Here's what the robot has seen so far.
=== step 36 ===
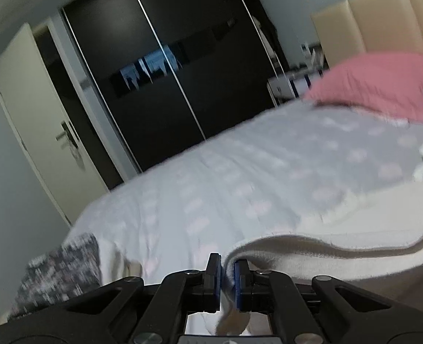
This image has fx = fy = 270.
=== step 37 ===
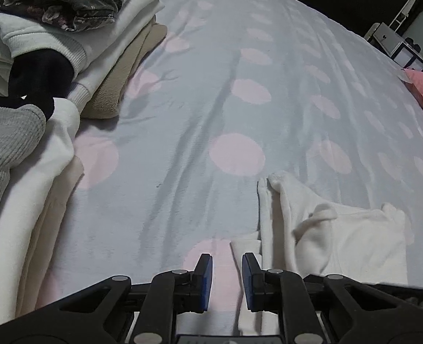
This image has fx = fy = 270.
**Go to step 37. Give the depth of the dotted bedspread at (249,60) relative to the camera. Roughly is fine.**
Maybe 0.5 m.

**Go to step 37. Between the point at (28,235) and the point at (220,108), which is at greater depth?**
Farther: the point at (220,108)

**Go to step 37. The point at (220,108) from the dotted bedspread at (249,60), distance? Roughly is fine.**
They're about 0.2 m apart.

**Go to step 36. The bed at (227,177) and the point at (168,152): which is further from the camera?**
The point at (168,152) is the more distant one.

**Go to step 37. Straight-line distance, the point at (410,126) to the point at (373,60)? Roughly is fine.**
Around 0.5 m.

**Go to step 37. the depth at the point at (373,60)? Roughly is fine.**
Roughly 1.0 m from the viewpoint.

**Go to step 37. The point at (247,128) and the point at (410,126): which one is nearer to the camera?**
The point at (247,128) is in front.

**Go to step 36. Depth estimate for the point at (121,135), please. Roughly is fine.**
The point at (121,135) sits about 2.5 m away.

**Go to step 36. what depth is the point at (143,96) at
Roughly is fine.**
That's 2.5 m.

